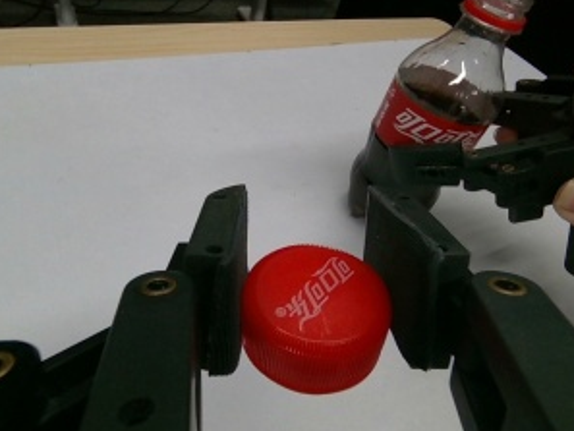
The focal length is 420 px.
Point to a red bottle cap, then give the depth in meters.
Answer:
[315,316], 0.081 meters

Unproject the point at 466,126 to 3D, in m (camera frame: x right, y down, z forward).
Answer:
(0.096, -0.048, 0.226)

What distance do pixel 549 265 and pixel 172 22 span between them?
5.639 ft

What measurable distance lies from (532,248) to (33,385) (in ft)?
1.179

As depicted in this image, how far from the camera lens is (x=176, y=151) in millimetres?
310

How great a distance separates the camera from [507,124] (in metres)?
0.260

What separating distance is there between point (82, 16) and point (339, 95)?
60.86 inches

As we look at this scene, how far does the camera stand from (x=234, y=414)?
7.98 inches

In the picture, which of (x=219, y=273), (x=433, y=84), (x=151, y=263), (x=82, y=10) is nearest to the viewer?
(x=219, y=273)

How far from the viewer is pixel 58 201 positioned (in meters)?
0.256

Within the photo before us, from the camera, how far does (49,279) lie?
0.730ft

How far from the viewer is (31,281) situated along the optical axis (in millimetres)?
220

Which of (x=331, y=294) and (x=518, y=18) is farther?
(x=518, y=18)

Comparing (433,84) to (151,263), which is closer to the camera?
(433,84)

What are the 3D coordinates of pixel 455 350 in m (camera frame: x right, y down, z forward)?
(0.032, 0.026, 0.079)

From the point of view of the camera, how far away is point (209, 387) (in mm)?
208

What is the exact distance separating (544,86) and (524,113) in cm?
2.2

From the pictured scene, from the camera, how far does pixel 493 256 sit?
31.9 cm
